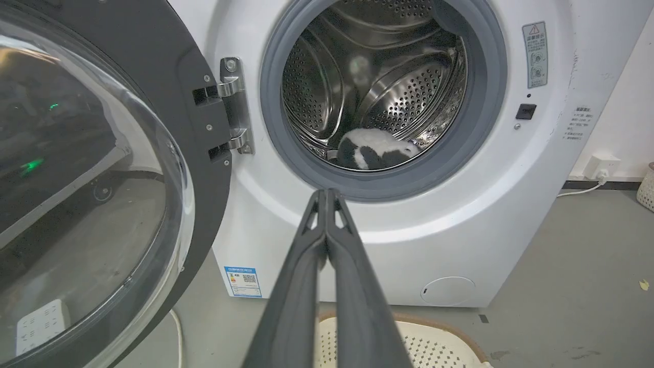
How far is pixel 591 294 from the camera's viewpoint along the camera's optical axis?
0.608 m

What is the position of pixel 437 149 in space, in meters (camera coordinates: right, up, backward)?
(0.202, 0.050, -0.441)

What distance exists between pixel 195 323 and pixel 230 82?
54.9 cm

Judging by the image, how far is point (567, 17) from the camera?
27.0cm

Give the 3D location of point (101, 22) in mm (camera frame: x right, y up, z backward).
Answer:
(-182, 128, -196)

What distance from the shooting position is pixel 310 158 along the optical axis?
1.532 feet

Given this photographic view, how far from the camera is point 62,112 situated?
179 mm

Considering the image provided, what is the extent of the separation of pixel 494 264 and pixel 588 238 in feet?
1.957

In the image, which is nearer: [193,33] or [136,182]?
[136,182]

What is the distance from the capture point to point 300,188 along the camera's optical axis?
0.439 meters

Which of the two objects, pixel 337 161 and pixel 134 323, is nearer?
pixel 134 323

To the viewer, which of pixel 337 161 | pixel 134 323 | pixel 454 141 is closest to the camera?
pixel 134 323

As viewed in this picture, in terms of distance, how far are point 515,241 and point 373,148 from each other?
12.57 inches

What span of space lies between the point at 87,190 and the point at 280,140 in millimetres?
235

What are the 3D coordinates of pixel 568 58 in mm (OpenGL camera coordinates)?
(304, 148, -293)

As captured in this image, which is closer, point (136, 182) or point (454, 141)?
point (136, 182)

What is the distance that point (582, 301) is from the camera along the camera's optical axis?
59.5 cm

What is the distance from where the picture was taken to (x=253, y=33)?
0.318 metres

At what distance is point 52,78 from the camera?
0.160m

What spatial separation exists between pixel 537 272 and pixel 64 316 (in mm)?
974

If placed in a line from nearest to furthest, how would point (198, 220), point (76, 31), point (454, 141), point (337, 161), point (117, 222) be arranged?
point (76, 31) → point (117, 222) → point (198, 220) → point (454, 141) → point (337, 161)

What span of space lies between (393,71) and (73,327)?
2.313ft

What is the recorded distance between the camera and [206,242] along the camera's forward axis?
0.357m
